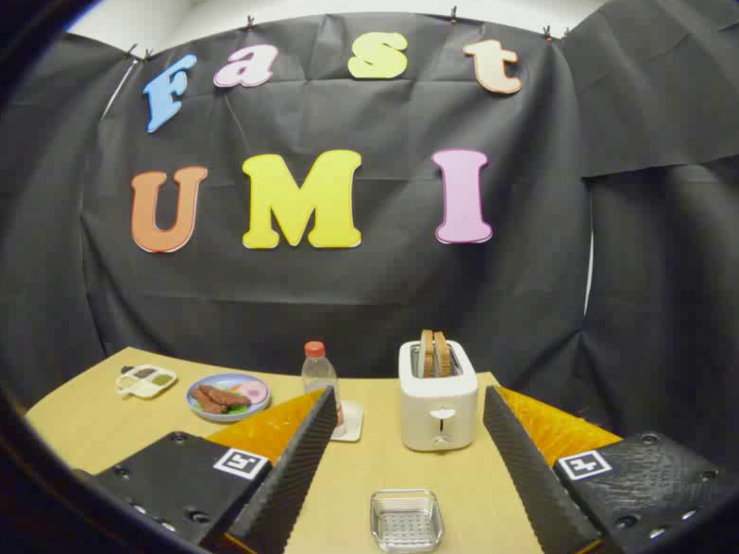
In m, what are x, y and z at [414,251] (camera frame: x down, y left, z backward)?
(-0.079, -0.121, -0.813)

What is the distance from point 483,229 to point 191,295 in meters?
0.915

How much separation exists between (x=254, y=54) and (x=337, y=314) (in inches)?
42.97

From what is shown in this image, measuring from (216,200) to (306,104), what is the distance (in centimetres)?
42.7

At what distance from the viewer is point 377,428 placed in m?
0.514

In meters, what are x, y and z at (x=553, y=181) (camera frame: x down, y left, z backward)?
(-0.319, -0.533, -0.732)

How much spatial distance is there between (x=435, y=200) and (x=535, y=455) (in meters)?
0.795

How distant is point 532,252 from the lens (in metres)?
0.783

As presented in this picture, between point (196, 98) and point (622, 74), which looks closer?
point (622, 74)

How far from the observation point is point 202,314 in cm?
84.8

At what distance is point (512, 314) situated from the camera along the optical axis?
0.819 m

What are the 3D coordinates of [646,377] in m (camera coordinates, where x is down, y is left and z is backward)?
(0.317, -0.674, -0.477)

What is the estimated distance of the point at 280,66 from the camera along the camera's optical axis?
74.9 centimetres

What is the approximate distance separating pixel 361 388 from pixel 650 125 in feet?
3.452

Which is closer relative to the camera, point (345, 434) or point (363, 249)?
point (345, 434)

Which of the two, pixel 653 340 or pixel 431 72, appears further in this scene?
pixel 431 72

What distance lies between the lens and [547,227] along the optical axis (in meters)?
0.756

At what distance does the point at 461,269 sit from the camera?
0.817 m

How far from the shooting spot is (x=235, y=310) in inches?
33.28

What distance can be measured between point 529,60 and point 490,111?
365 millimetres

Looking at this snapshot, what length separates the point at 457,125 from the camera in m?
0.768
